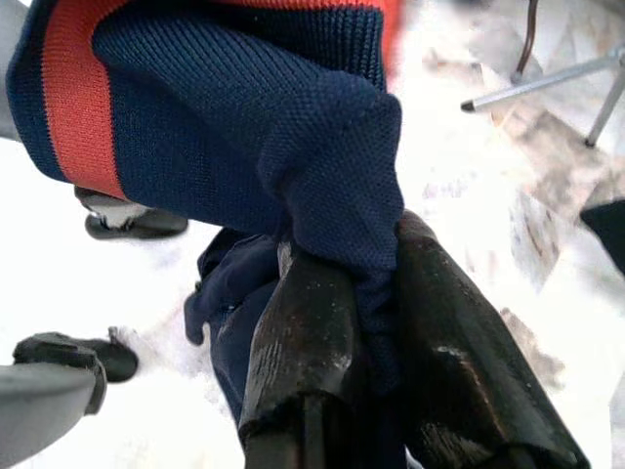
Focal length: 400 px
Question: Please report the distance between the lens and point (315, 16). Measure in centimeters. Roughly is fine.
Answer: 7cm

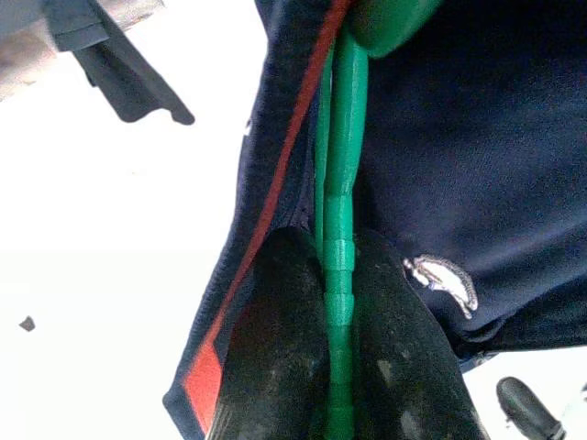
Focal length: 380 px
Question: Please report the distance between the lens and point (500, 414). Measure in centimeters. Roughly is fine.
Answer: 74cm

